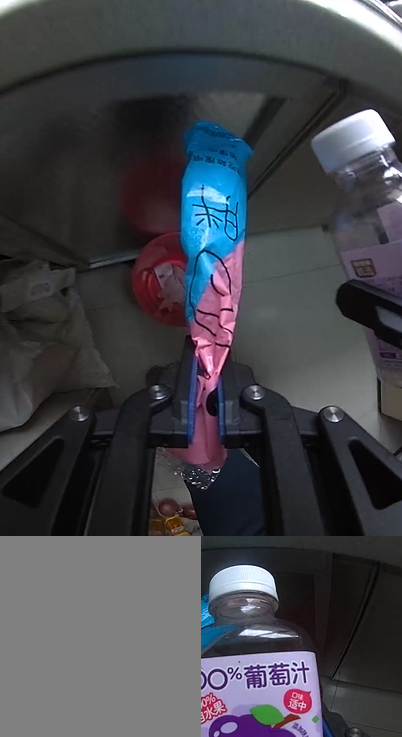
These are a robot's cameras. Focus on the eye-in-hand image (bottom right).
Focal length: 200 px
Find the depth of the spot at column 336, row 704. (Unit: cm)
~78.6 centimeters
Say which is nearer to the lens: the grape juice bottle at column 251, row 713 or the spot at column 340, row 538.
the grape juice bottle at column 251, row 713
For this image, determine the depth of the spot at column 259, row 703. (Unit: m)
~0.066 meters
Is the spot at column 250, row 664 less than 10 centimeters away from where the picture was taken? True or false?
true
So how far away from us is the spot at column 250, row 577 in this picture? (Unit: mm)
~87 millimeters
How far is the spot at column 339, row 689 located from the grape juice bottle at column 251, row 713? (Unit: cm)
~79.1 centimeters
